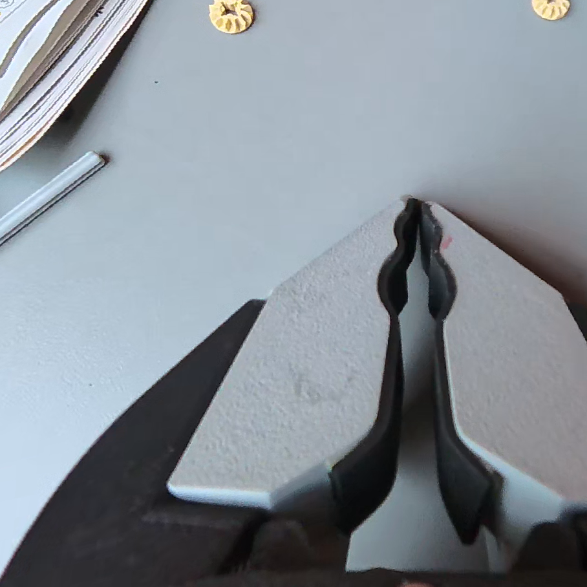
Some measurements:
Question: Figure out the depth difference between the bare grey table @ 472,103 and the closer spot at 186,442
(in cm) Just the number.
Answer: 7.4

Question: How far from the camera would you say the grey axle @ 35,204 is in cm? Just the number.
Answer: 15.7

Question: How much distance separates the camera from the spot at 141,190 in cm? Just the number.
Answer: 15.9

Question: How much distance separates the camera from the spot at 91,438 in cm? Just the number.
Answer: 15.0

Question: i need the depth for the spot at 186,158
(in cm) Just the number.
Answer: 16.0

